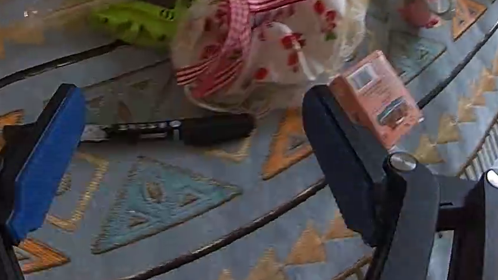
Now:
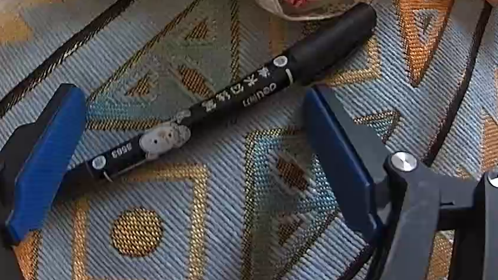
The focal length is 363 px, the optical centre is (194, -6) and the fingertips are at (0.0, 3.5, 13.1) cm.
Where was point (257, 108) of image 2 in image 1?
[153, 143]
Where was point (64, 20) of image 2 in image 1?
[67, 43]
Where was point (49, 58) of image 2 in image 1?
[49, 62]
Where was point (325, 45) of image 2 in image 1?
[208, 128]
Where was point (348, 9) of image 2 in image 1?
[237, 113]
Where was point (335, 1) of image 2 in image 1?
[239, 103]
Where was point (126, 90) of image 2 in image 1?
[86, 100]
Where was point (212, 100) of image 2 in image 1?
[125, 126]
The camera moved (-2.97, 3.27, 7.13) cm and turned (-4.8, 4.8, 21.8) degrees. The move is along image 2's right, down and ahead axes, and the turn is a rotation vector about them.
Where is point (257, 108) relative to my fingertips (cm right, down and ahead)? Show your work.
Match in image 1: (153, 143)
Lens distortion: significant, but it mostly cancels in the depth
Without the rotation = (153, 143) rotated by (4.8, -4.8, -21.8) degrees = (176, 120)
Parallax in x = 176 - 257 = -81 px
Pixels from centre = 176 - 194 = -18 px
Depth = (focal length * move right - pixels from centre * move ahead) / parallax = (363 * (-2.97) - (-18) * 7.13) / (-81) = (-1078.11 - (-128.34)) / (-81) = -949.77 / (-81) = 11.7 cm
Right of the camera ≈ 2.2 cm
Down from the camera ≈ 3.9 cm
Offset = (right, down, depth) - fingertips = (2.2, 3.9, 11.7) - (0.0, 3.5, 13.1) = (2.2, 0.4, -1.4) cm
Between the fingers? maybe
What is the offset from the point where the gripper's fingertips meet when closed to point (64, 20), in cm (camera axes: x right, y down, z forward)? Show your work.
Match in image 1: (67, 43)
Lens distortion: too large to triangulate
Depth ≈ 13.3 cm
Right of the camera ≈ -5.0 cm
Down from the camera ≈ 1.0 cm
Offset = (right, down, depth) - fingertips = (-5.0, 1.0, 13.3) - (0.0, 3.5, 13.1) = (-5.0, -2.5, 0.2) cm
Between the fingers? no
